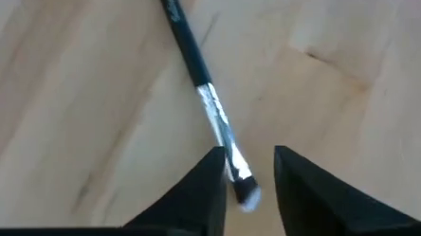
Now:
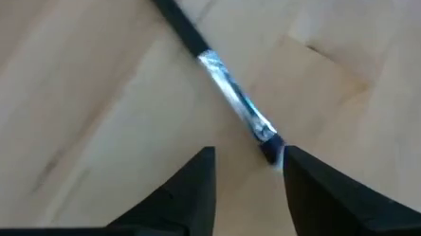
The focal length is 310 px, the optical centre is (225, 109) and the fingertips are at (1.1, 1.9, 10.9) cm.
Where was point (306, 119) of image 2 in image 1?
[310, 126]
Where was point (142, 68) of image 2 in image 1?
[157, 89]
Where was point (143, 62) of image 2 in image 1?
[158, 82]
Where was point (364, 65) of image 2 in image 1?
[363, 68]
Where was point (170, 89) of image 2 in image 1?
[182, 110]
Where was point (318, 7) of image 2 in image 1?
[313, 14]
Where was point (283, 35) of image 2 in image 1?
[282, 45]
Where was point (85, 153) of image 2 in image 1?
[114, 176]
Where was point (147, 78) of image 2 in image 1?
[161, 100]
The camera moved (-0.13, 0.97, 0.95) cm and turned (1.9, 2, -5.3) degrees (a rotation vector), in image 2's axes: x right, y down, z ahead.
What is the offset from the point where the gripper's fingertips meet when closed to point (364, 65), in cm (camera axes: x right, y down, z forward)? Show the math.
In image 1: (363, 68)
Lens distortion: small
With the camera's turn undone = (363, 68) rotated by (-1.9, -2, 5.3) degrees = (352, 91)
Disparity in y = 91 - 65 = 26 px
Pixels from centre = 91 - 109 = -18 px
Depth = (focal length × move down - pixels from centre × move ahead) / disparity = (310 × 0.97 - (-18) × 0.95) / 26 = (300.7 - (-17.1)) / 26 = 317.8 / 26 = 12.2 cm
Right of the camera = (x - centre x) × depth / focal length = (364 - 225) × 12.2 / 310 = 5.5 cm
Down from the camera = (y - centre y) × depth / focal length = (65 - 109) × 12.2 / 310 = -1.7 cm
From the fingertips = (right, down, depth) - fingertips = (5.5, -1.7, 12.2) - (1.1, 1.9, 10.9) = (4.4, -3.6, 1.3) cm
Would the fingertips close on that exact spot? no
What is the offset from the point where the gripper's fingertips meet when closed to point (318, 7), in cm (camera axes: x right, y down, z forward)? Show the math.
In image 1: (313, 14)
Lens distortion: small
With the camera's turn undone = (313, 14) rotated by (-1.9, -2, 5.3) degrees = (308, 34)
Disparity in y = 34 - 7 = 27 px
Pixels from centre = 34 - 109 = -75 px
Depth = (focal length × move down - pixels from centre × move ahead) / disparity = (310 × 0.97 - (-75) × 0.95) / 27 = (300.7 - (-71.25)) / 27 = 371.95 / 27 = 13.8 cm
Right of the camera = (x - centre x) × depth / focal length = (318 - 225) × 13.8 / 310 = 4.1 cm
Down from the camera = (y - centre y) × depth / focal length = (7 - 109) × 13.8 / 310 = -4.5 cm
From the fingertips = (right, down, depth) - fingertips = (4.1, -4.5, 13.8) - (1.1, 1.9, 10.9) = (3.0, -6.4, 2.9) cm
Would the fingertips close on that exact spot? no
